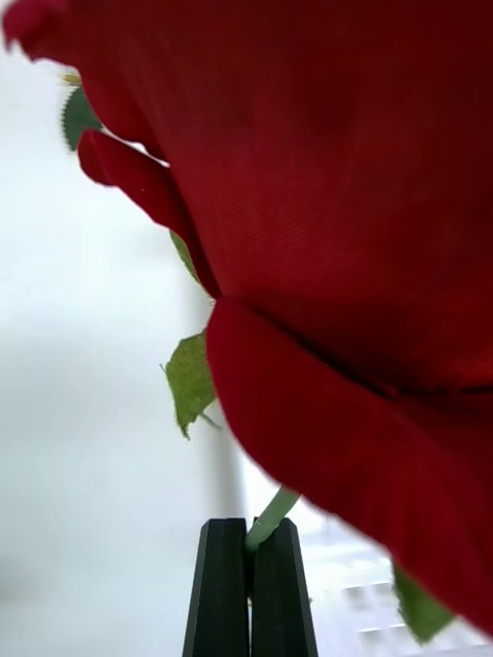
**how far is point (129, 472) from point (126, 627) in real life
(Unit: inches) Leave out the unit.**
6.0

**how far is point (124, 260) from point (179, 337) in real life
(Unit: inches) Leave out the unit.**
2.8

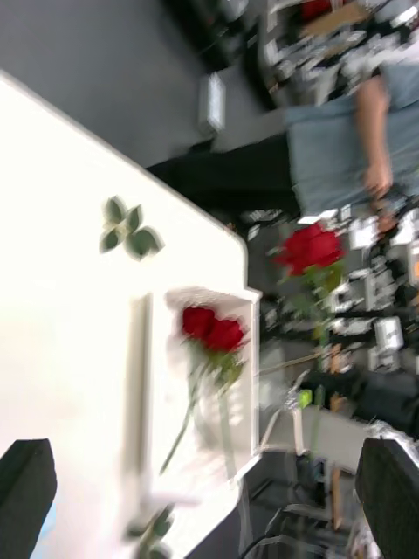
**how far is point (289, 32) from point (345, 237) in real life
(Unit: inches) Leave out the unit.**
125.4

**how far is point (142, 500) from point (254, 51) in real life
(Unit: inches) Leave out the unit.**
137.6

